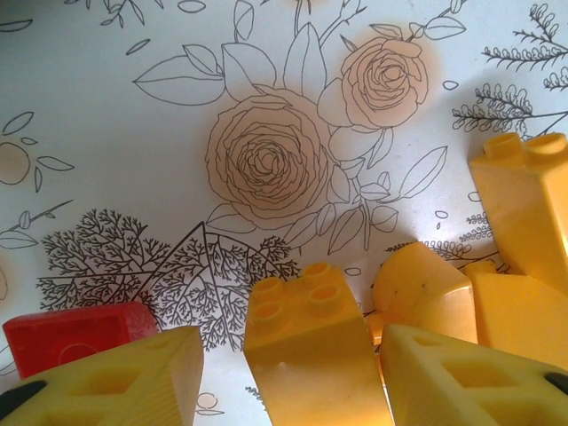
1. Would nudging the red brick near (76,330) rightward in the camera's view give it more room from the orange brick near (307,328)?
no
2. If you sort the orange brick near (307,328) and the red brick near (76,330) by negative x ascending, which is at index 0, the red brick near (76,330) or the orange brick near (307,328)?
the orange brick
